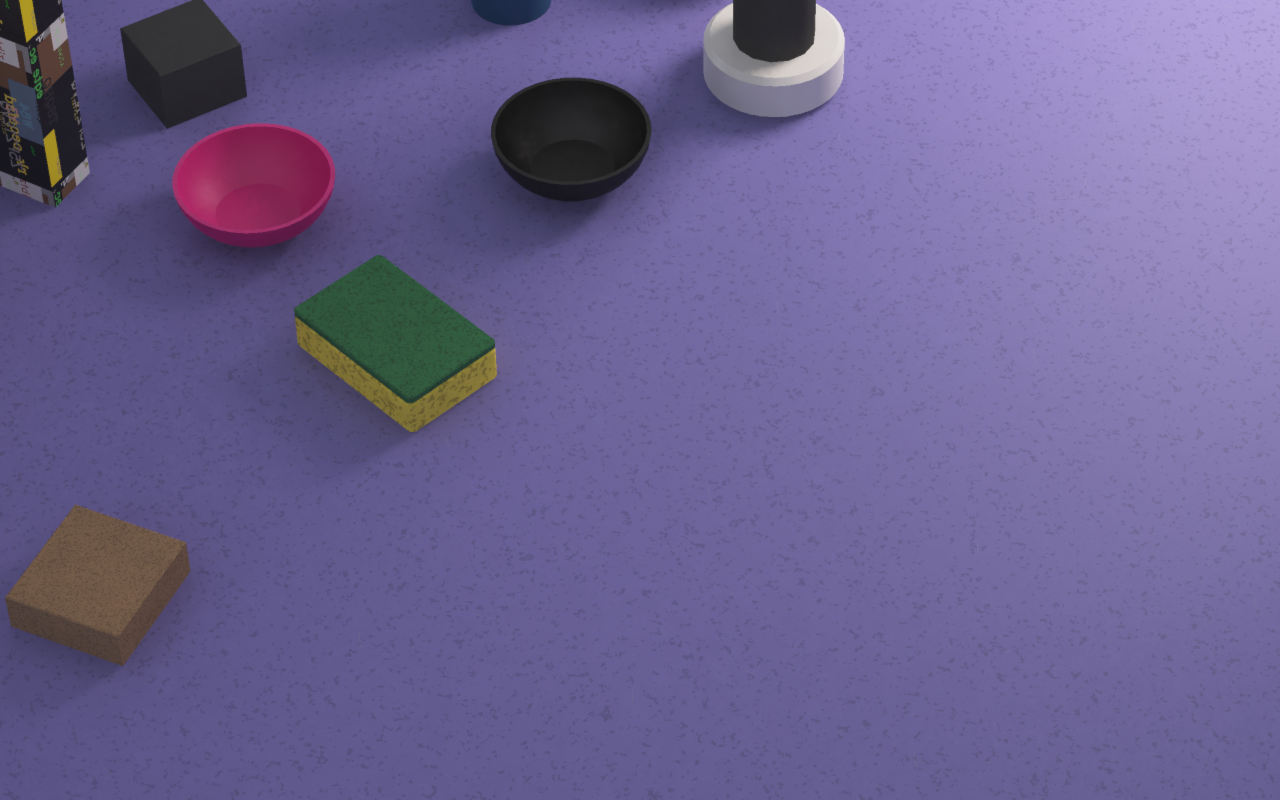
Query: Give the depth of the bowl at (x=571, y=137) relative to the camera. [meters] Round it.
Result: 2.4 metres
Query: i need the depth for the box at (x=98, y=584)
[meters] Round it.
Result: 2.1 metres
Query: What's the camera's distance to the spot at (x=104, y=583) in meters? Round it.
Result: 2.1 metres
